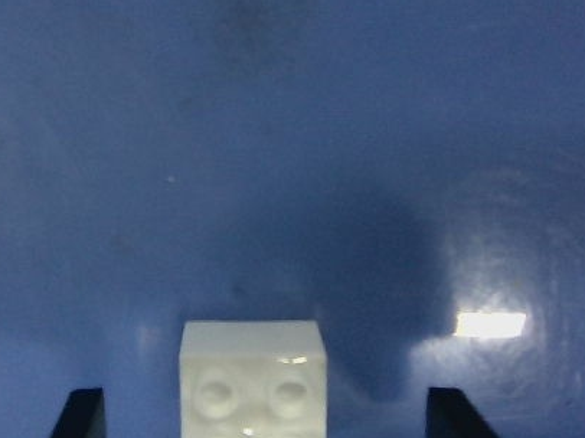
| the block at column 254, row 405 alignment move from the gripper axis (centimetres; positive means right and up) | [-0.4, 0.4] |
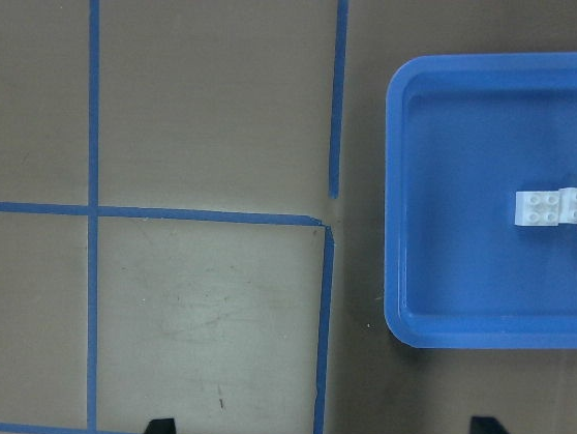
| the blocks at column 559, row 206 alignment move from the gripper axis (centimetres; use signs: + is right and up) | [23.6, 6.6] |
